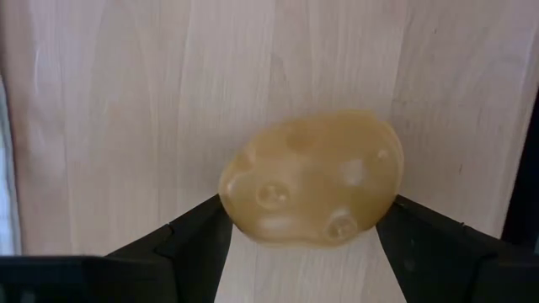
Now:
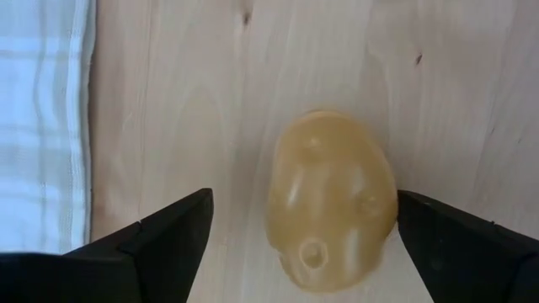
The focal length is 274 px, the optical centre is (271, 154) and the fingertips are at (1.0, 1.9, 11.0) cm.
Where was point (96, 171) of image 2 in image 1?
[12, 104]
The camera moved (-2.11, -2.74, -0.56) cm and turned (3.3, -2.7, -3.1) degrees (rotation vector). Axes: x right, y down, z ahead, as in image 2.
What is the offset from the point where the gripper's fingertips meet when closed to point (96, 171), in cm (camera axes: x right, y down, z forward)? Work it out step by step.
Same point in image 1: (12, 104)
Lens distortion: small
Corrected for the turn = (12, 104) rotated by (-3.3, 2.7, 3.1) degrees = (40, 109)
Parallax in y = 109 - 171 = -62 px
Pixels from centre = 109 - 154 = -45 px
Depth = (focal length · move down - pixels from centre · move ahead) / parallax = (274 · (-2.74) - (-45) · (-0.56)) / (-62) = (-750.76 - 25.2) / (-62) = -775.96 / (-62) = 12.5 cm
Right of the camera = (x - centre x) · depth / focal length = (96 - 271) · 12.5 / 274 = -8.0 cm
Down from the camera = (y - centre y) · depth / focal length = (171 - 154) · 12.5 / 274 = 0.8 cm
From the fingertips = (right, down, depth) - fingertips = (-8.0, 0.8, 12.5) - (1.0, 1.9, 11.0) = (-9.0, -1.1, 1.5) cm
Between the fingers? no
